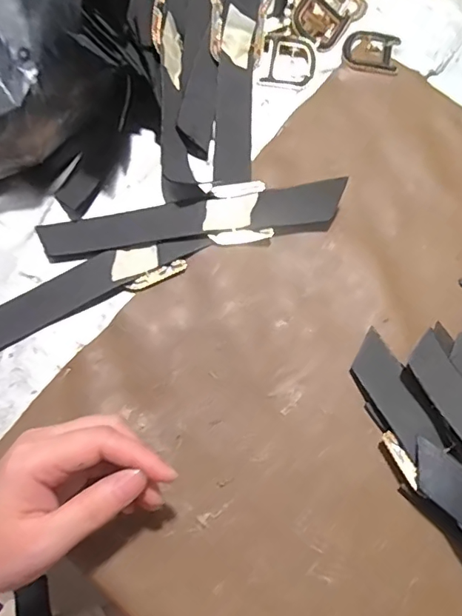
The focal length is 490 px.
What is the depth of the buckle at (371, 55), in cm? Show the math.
Opposite edges: (343, 44), (399, 44)
Physical span ≈ 5.0 cm
Apparent span = 399 - 343 = 56 px
Distance = focal length × physical span / apparent span = 490 × 5.0 / 56 = 43.8 cm
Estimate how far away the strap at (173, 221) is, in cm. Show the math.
Opposite edges: (42, 245), (339, 199)
Physical span ≈ 22.5 cm
Apparent span = √((339 - 42)² + (245 - 199)²) = 301 px
Distance = focal length × physical span / apparent span = 490 × 22.5 / 301 = 36.6 cm
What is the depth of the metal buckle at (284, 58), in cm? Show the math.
Opposite edges: (258, 78), (313, 78)
Physical span ≈ 4.7 cm
Apparent span = 313 - 258 = 55 px
Distance = focal length × physical span / apparent span = 490 × 4.7 / 55 = 41.9 cm
